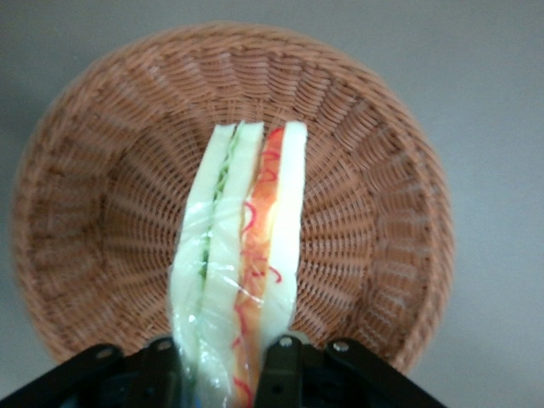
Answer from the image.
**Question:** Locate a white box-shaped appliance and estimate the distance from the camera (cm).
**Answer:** No white box-shaped appliance visible.

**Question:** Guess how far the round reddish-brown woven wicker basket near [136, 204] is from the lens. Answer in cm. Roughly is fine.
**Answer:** 25 centimeters.

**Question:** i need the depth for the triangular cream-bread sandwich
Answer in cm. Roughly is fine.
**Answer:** 12 centimeters.

